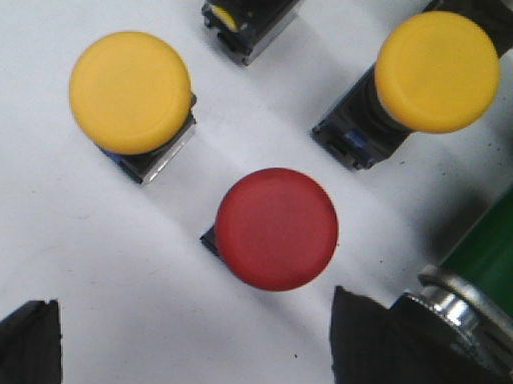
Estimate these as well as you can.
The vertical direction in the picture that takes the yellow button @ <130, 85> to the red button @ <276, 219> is down.
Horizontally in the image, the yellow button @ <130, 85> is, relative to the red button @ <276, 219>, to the left.
